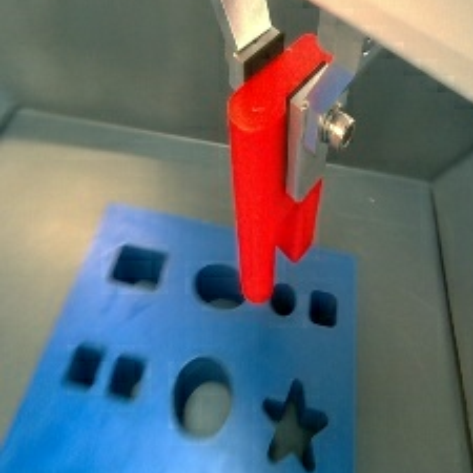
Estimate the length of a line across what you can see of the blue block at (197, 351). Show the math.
True size ≈ 23.3 cm
Edges: (45, 351), (354, 351)
Size in the image = 354 - 45 = 309 px
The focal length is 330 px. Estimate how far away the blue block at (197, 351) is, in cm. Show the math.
Depth = focal length × true size / size in the image = 330 × 23.3 / 309 = 24.9 cm
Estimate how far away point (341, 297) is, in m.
0.27
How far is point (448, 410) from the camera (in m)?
0.28
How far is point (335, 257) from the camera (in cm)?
29.1
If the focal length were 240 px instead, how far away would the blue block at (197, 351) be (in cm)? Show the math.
Depth = focal length × true size / size in the image = 240 × 23.3 / 309 = 18.1 cm
